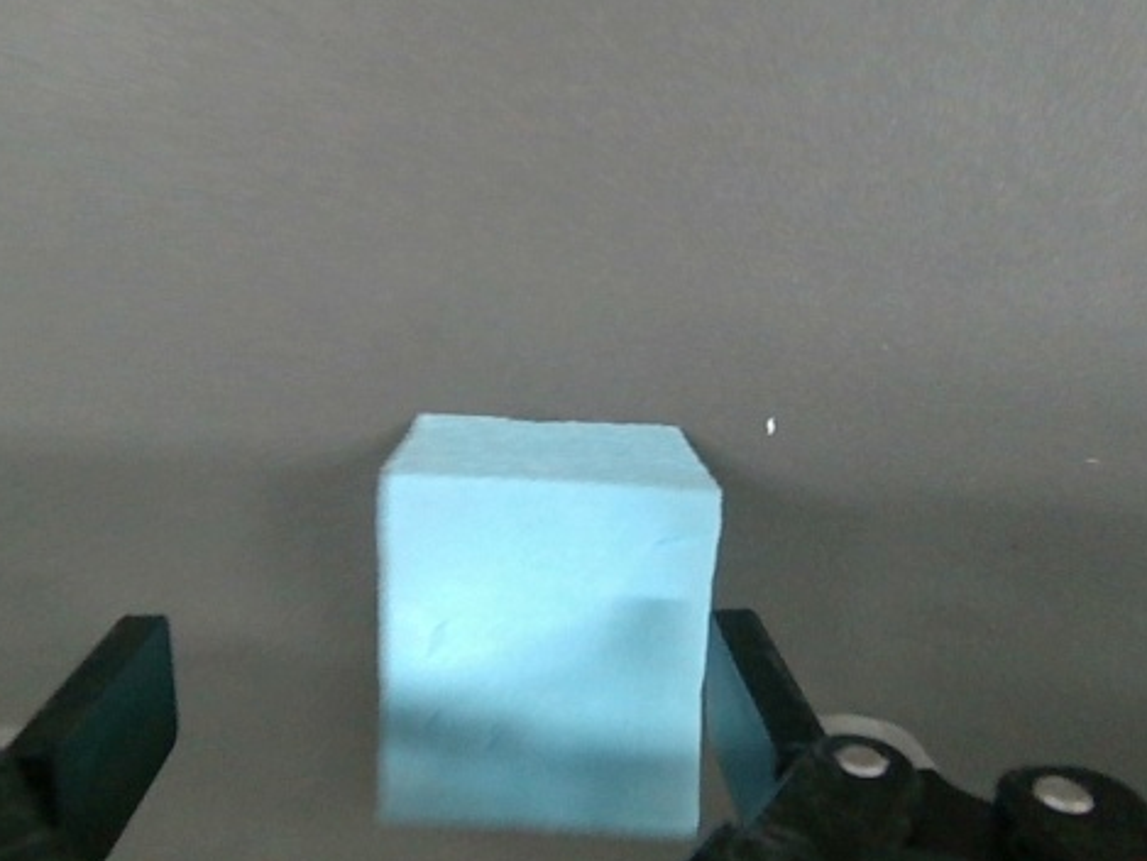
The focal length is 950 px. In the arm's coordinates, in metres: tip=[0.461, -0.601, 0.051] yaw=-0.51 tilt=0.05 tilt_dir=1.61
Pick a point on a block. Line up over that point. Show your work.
Block: at (546, 615)
Spot straight below the gripper: (447, 663)
Gap right in the image ≈ 0.018 m
Gap up in the image ≈ 0.009 m
Image right, in the arm's axes = (cos(yaw), sin(yaw)) = (cos(-0.51), sin(-0.51)) = (0.873, -0.488)
Image up, in the arm's axes = (-sin(yaw), cos(yaw)) = (0.488, 0.873)
Move = gap right × image right + gap up × image up = 0.018 × (0.873, -0.488) + 0.009 × (0.488, 0.873) = (0.020, -0.001) m
Target = tip + move = (0.461, -0.601) + (0.020, -0.001) = (0.481, -0.602) m
Distance to move = √(0.020² + (-0.001)²) = 0.02002 m
Already lined up (within 0.02 m)? 0.02002 ≥ 0.02, so no
